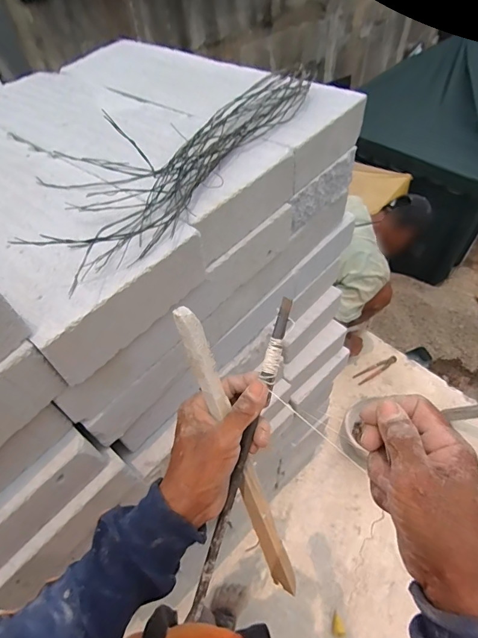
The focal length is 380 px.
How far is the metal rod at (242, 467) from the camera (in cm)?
34.9
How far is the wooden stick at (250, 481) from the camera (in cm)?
36.9
